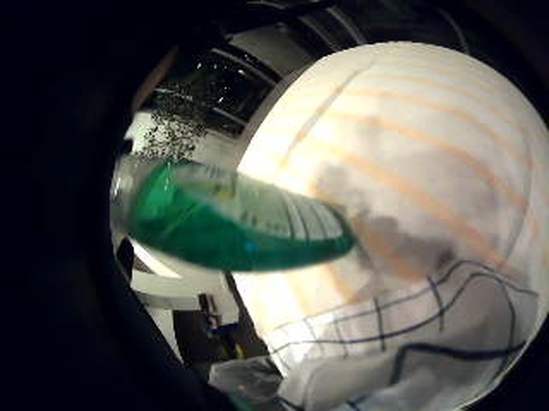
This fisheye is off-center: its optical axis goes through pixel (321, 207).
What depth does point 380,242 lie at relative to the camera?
14.1 cm

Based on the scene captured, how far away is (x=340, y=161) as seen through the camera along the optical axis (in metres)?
0.199

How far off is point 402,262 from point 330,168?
0.525 feet

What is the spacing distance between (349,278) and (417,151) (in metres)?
0.174

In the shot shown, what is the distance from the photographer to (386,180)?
154 millimetres

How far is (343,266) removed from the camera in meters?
0.162

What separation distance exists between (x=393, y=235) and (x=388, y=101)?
0.210 meters

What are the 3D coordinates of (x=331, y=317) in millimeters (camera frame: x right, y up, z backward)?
(13, -142, -144)

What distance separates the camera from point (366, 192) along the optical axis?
0.549ft

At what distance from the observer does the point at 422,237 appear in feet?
0.368

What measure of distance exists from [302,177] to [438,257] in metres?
0.226

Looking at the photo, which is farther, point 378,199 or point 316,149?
point 316,149

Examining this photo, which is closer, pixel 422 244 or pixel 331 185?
pixel 422 244

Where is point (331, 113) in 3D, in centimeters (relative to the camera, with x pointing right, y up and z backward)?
(2.0, 18.3, -23.5)

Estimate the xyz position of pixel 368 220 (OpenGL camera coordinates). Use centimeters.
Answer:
(5.3, -1.5, -15.7)

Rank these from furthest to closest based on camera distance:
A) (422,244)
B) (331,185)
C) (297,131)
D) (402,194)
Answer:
(297,131)
(331,185)
(402,194)
(422,244)

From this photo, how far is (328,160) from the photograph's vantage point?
213 mm

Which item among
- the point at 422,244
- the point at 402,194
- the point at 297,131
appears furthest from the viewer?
the point at 297,131

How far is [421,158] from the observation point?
0.131 m

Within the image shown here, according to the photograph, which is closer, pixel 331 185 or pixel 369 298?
pixel 369 298

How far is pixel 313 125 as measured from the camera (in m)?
0.256

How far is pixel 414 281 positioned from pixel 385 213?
0.266 ft

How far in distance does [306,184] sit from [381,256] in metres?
0.159
